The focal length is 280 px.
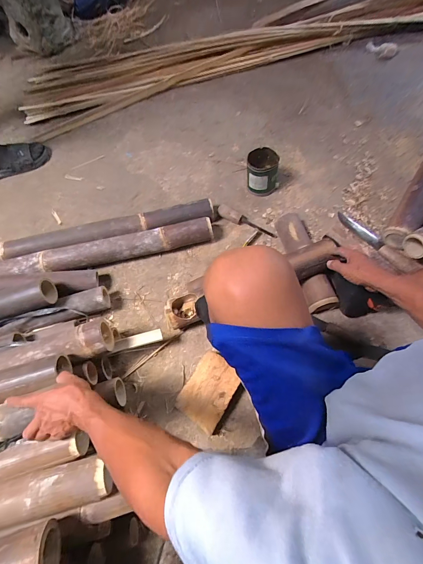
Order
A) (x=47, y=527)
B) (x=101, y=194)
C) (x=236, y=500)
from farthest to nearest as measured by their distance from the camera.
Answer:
(x=101, y=194), (x=47, y=527), (x=236, y=500)

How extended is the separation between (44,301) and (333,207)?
0.91m

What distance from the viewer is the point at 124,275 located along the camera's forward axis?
0.86 m

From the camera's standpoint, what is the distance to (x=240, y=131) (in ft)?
3.60

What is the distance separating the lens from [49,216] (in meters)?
0.96

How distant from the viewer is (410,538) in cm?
10.1

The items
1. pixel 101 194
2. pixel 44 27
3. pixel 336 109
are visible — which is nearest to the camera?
pixel 101 194

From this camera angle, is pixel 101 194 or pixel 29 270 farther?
pixel 101 194

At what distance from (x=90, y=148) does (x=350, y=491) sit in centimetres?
129.8

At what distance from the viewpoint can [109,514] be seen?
1.592 feet

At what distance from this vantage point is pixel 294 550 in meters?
0.13

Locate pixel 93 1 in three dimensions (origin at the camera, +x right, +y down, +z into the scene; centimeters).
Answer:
(-62.0, -148.2, 146.1)

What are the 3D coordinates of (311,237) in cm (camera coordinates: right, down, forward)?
(31.9, -14.3, 88.7)

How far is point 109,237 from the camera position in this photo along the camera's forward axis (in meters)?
0.84

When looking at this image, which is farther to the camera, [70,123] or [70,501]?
[70,123]

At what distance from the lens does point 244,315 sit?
0.986ft

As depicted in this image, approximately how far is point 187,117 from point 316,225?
704mm

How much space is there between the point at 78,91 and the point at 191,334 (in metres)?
1.14

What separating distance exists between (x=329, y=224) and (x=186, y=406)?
2.282 ft

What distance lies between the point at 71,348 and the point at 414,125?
1371 millimetres

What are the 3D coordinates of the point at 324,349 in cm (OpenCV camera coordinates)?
(13.4, 8.0, 32.8)

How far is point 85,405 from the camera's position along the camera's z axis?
426mm
